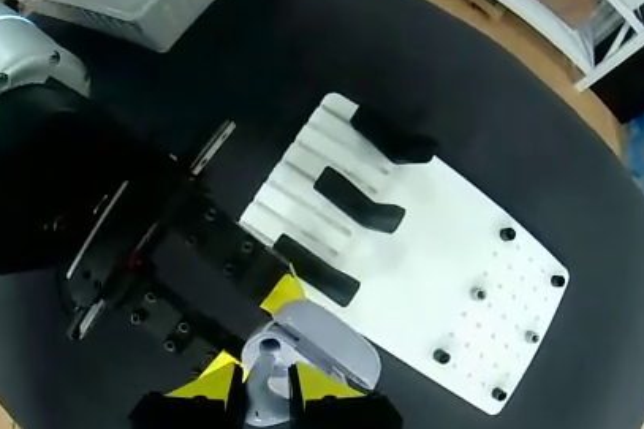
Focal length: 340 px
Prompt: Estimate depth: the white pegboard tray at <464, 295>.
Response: Roughly 24.6 cm.

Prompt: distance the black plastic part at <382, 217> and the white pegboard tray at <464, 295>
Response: Roughly 10.4 cm.

